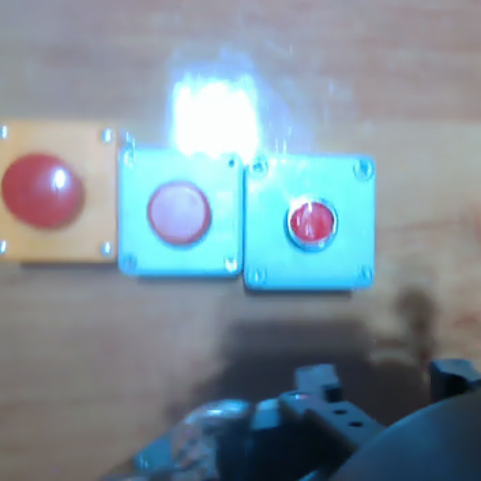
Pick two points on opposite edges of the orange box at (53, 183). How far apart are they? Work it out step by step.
Physical size ≈ 8.1 cm
Edges: (52, 262), (54, 122)
Size in pixels = sqrt((54 - 52)^2 + (262 - 122)^2) = 140 px
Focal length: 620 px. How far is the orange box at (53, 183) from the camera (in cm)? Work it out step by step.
Depth = focal length * physical size / size in pixels = 620 * 8.1 / 140 = 35.9 cm
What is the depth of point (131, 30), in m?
0.419
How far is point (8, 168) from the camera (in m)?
0.331
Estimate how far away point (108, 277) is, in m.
0.423
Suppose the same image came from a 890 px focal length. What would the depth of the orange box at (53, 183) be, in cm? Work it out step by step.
Depth = focal length * physical size / size in pixels = 890 * 8.1 / 140 = 51.5 cm
